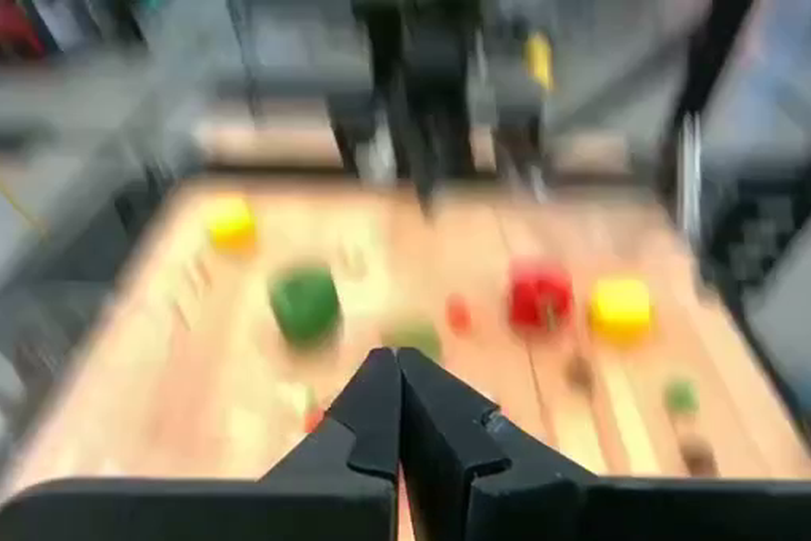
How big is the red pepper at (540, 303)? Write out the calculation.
Physical size ≈ 6.6 cm
Opposite edges: (540, 266), (540, 328)
Size in the image = 328 − 266 = 62 px
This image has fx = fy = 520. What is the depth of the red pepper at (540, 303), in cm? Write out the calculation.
Distance from the camera = focal length × physical size ÷ size in the image = 520 × 6.6 ÷ 62 = 55.4 cm
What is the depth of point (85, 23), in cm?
354.7
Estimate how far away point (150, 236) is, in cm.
69.4
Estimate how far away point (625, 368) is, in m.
0.520
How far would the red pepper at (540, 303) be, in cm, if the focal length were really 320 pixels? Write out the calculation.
Distance from the camera = focal length × physical size ÷ size in the image = 320 × 6.6 ÷ 62 = 34.1 cm
